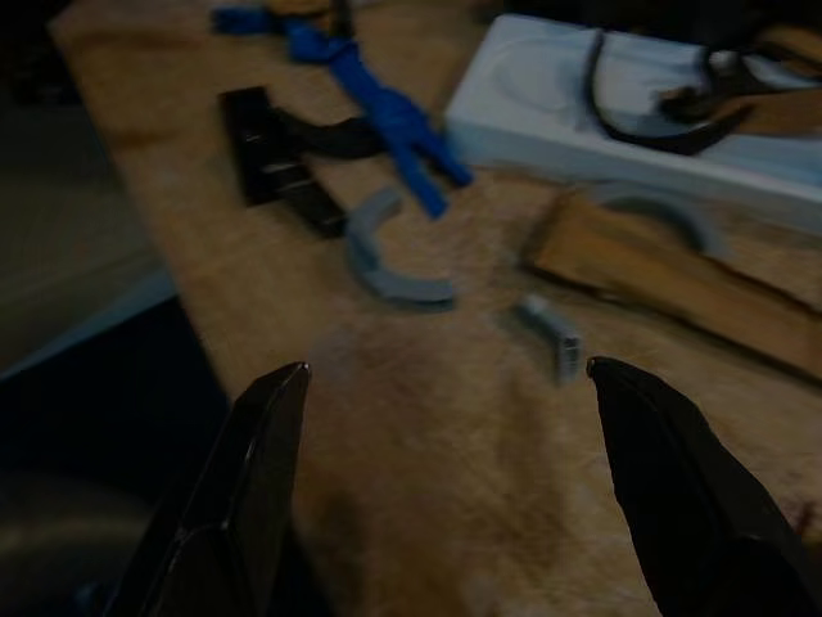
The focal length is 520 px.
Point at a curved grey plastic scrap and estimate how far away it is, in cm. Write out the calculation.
Position in the image: (665, 206)
Edges: (604, 183), (723, 239)
Size in pixels = √((723 - 604)² + (239 - 183)²) = 132 px
Real size ≈ 5.3 cm
Depth = focal length · real size / size in pixels = 520 · 5.3 / 132 = 20.9 cm
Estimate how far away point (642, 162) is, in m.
0.227
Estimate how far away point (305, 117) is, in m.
0.275
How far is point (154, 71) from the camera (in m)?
0.297
